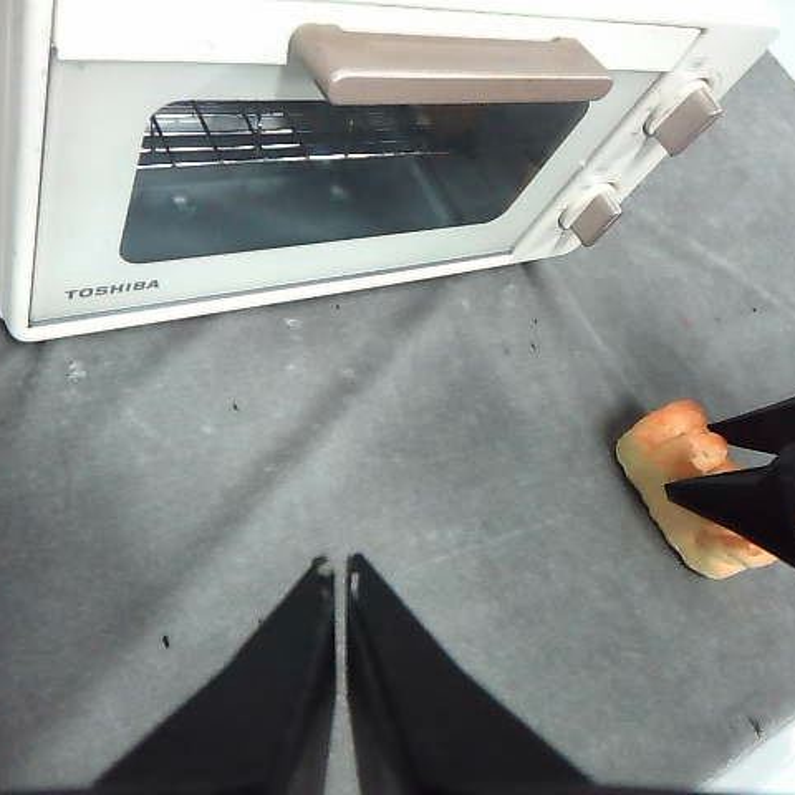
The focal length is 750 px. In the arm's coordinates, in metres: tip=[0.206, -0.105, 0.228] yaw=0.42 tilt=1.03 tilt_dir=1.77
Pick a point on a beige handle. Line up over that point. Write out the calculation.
Beige handle: at (356, 67)
Going straight down, the gripper lands at: (164, 773)
Error right in the image ≈ 0.007 m
Error up in the image ≈ 0.169 m
Image right, in the arm's axes = (cos(yaw), sin(yaw)) = (cos(0.42), sin(0.42)) = (0.913, 0.408)
Image up, in the arm's axes = (-sin(yaw), cos(yaw)) = (-0.408, 0.913)
Move = error right × image right + error up × image up = 0.007 × (0.913, 0.408) + 0.169 × (-0.408, 0.913) = (-0.063, 0.157) m
New position = tip + move = (0.206, -0.105) + (-0.063, 0.157) = (0.143, 0.052) m
Distance to move = √((-0.063)² + 0.157²) = 0.169 m
Lined up before moving (within 0.02 m)? 0.169 ≥ 0.02, so no
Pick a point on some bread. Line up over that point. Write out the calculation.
Bread: at (669, 446)
Going straight down, the gripper lands at: (164, 773)
Error right in the image ≈ 0.262 m
Error up in the image ≈ 0.180 m
Image right, in the arm's axes = (cos(yaw), sin(yaw)) = (cos(0.42), sin(0.42)) = (0.913, 0.408)
Image up, in the arm's axes = (-sin(yaw), cos(yaw)) = (-0.408, 0.913)
Move = error right × image right + error up × image up = 0.262 × (0.913, 0.408) + 0.180 × (-0.408, 0.913) = (0.166, 0.271) m
New position = tip + move = (0.206, -0.105) + (0.166, 0.271) = (0.372, 0.166) m
Distance to move = √(0.166² + 0.271²) = 0.318 m
Lined up before moving (within 0.02 m)? 0.318 ≥ 0.02, so no
